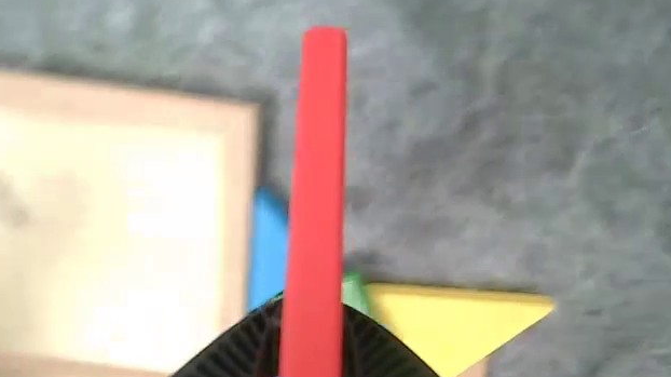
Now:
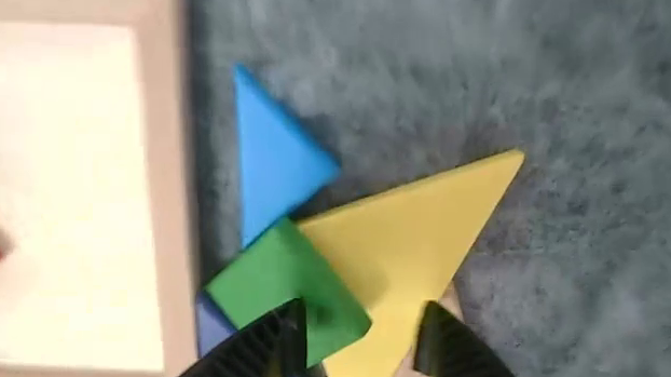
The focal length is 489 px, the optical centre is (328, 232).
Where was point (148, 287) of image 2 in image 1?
hidden
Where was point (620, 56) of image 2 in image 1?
[647, 221]
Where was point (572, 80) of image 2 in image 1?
[611, 230]
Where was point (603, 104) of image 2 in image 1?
[628, 249]
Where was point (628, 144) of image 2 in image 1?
[639, 277]
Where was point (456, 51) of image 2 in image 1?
[536, 198]
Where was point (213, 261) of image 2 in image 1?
hidden
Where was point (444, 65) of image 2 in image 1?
[526, 205]
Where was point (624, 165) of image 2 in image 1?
[633, 291]
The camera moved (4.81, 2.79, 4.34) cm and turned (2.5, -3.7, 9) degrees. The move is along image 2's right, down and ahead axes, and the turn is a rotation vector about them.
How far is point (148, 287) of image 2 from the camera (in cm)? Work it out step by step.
In image 1: hidden, so can't triangulate
Depth by eye ≈ 14.2 cm
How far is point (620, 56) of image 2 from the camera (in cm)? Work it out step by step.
In image 1: (647, 221)
Lens distortion: small
Without the rotation = (647, 221) rotated by (-2.5, 3.7, -9) degrees = (689, 188)
Shift in y = 188 - 56 = 132 px
Pixels from centre = 188 - 232 = -44 px
Depth = (focal length · move down - pixels from centre · move ahead) / shift = (489 · 2.79 - (-44) · 4.34) / 132 = (1364.31 - (-190.96)) / 132 = 1555.27 / 132 = 11.8 cm
